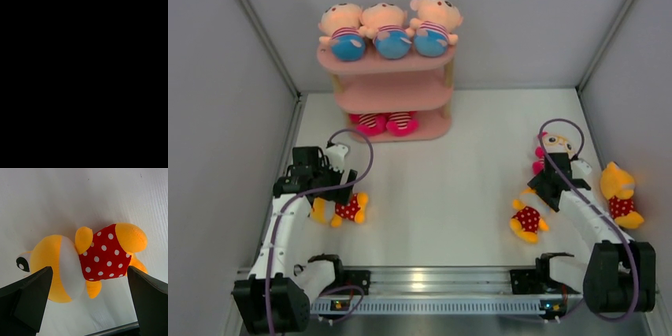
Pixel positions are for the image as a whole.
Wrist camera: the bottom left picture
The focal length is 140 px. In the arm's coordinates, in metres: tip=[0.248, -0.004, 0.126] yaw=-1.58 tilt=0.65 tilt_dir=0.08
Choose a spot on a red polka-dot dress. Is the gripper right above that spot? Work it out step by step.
Red polka-dot dress: at (102, 257)
Where the gripper would land: (91, 258)
Gap right in the image: about 0.015 m
Gap up in the image: about 0.001 m
Image right, in the arm's axes = (cos(yaw), sin(yaw)) = (cos(-1.58), sin(-1.58)) = (-0.009, -1.000)
Image up, in the arm's axes = (-sin(yaw), cos(yaw)) = (1.000, -0.009)
Move = gap right * image right + gap up * image up = 0.015 * (-0.009, -1.000) + 0.001 * (1.000, -0.009) = (0.001, -0.015) m
Target = tip + move = (0.248, -0.004) + (0.001, -0.015) = (0.249, -0.019) m
Length of the move = sqrt(0.001^2 + (-0.015)^2) = 0.015 m
Lined up (within 0.02 m)? 0.015 < 0.02, so yes
